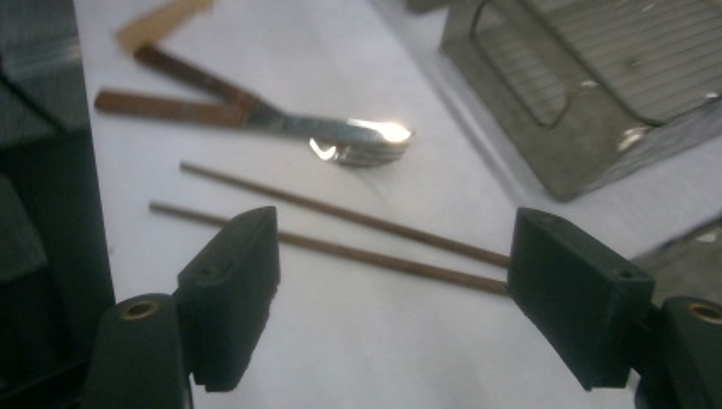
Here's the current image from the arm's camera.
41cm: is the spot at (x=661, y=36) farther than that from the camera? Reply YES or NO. NO.
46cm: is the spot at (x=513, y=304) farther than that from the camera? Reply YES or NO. NO.
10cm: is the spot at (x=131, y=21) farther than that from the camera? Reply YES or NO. YES.
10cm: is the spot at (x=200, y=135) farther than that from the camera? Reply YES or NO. YES.
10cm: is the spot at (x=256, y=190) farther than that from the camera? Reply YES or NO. YES.
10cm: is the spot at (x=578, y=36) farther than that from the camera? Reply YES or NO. YES.
